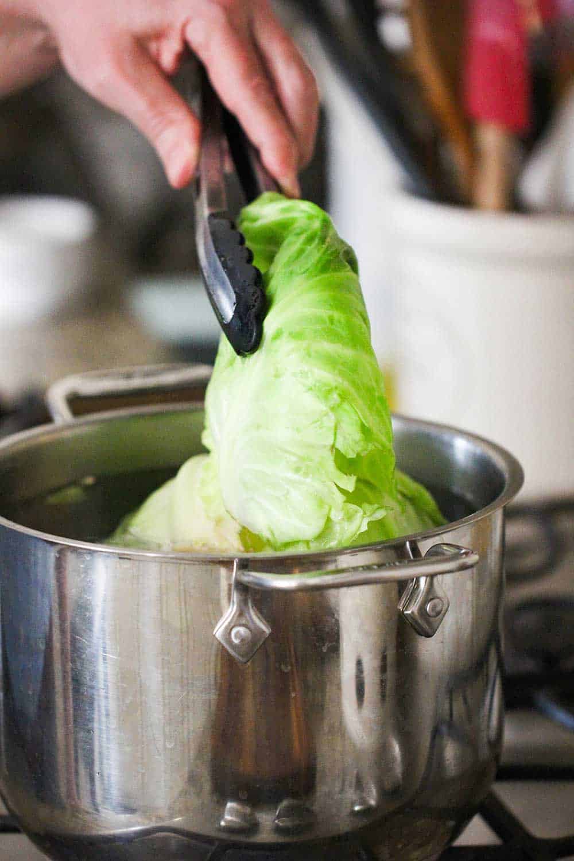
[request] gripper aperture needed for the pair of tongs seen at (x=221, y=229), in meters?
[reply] 0.044m.
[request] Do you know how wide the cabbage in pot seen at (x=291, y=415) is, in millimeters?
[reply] 92mm.
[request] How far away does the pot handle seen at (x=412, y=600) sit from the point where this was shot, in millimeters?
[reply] 674mm.
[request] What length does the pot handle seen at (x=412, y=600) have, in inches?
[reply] 4.5in.
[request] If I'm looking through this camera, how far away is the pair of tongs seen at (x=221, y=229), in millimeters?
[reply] 742mm.
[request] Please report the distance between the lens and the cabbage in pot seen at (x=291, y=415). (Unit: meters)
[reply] 0.712m.
